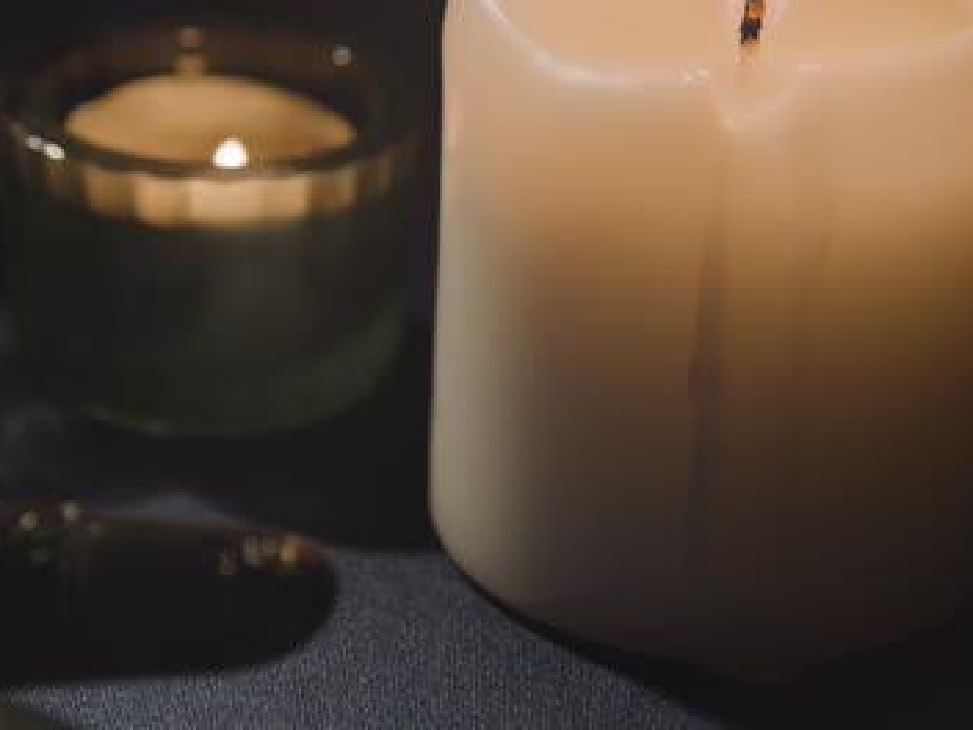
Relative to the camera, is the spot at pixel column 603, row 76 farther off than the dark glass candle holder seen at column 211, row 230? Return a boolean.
false
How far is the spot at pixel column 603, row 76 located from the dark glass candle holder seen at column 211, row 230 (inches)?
3.2
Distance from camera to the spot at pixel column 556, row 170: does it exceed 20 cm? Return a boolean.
true
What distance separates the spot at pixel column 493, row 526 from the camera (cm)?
37.4
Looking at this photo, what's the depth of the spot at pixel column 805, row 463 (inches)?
13.9
